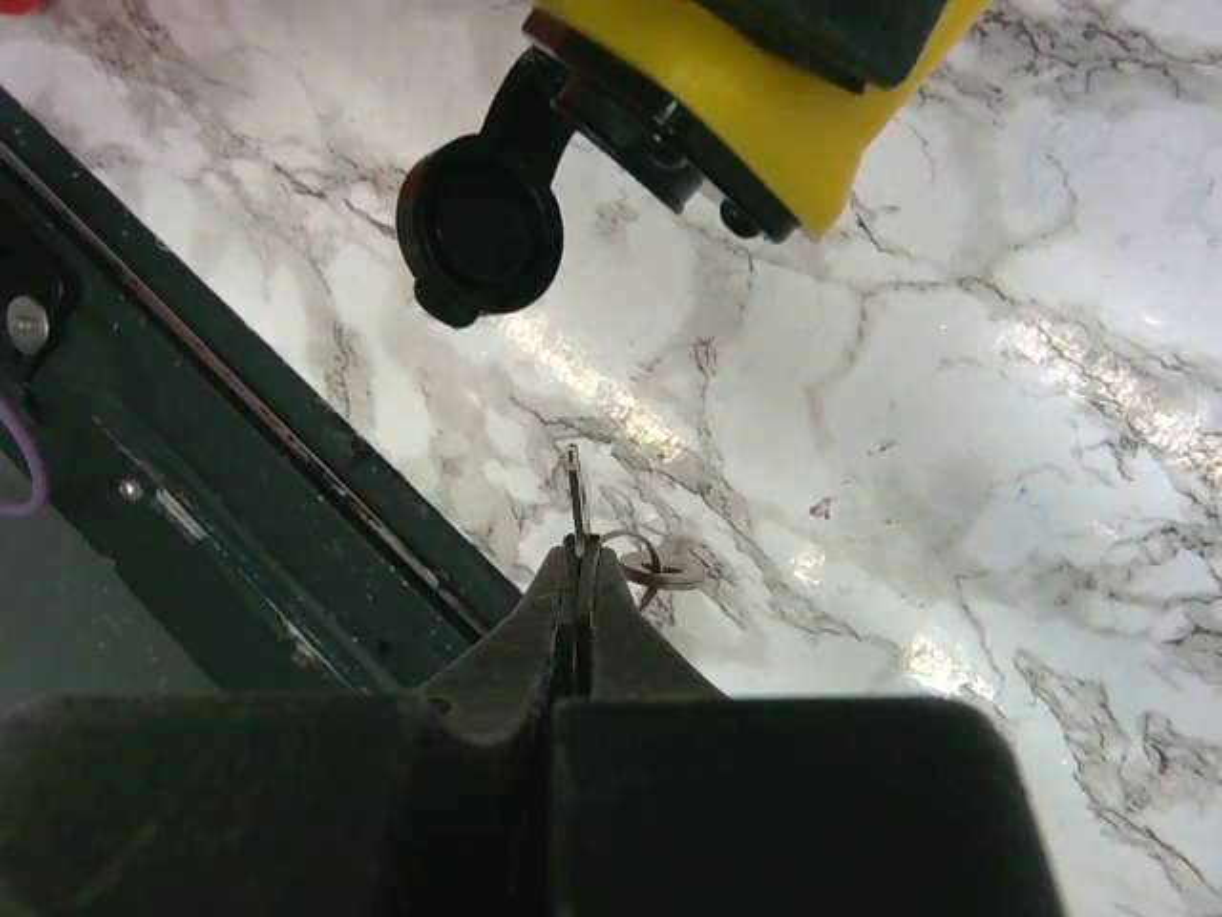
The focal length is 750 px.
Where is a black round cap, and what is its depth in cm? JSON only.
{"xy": [478, 220], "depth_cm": 9.6}
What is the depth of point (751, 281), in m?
0.264
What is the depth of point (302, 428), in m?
0.343
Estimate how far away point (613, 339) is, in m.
0.283
